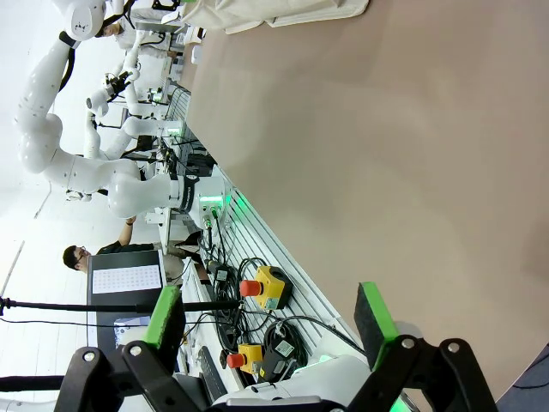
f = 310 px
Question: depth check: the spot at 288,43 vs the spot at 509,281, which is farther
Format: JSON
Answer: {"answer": "spot at 288,43"}

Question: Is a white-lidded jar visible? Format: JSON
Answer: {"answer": false}

